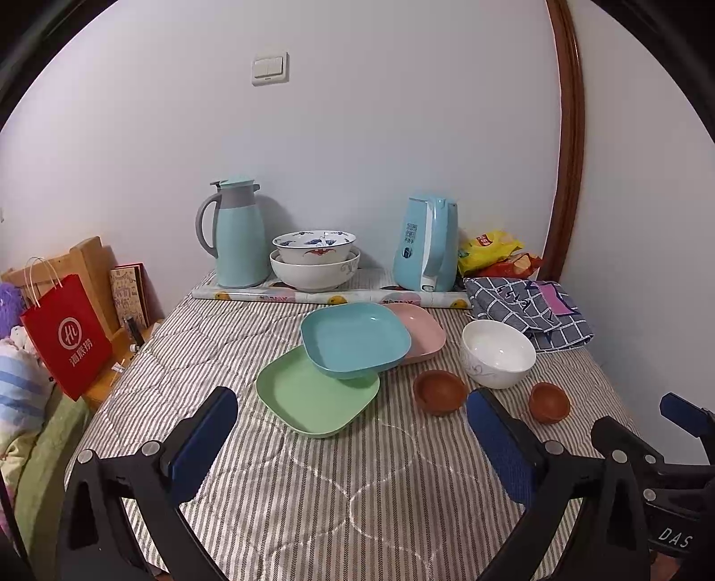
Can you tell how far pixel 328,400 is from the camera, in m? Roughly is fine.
0.34 m

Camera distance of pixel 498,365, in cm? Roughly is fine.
39 cm

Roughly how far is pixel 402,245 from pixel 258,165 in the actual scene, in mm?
397 mm

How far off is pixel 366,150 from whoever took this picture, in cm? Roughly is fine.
56 cm

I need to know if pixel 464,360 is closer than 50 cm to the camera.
yes

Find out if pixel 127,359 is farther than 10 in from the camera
yes

